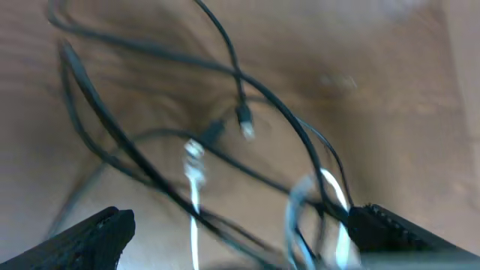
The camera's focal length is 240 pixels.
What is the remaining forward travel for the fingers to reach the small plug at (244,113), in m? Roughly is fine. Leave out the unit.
0.18

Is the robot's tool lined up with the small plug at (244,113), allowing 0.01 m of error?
No.

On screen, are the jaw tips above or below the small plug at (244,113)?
Below.

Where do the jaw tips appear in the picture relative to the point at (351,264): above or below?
Above.

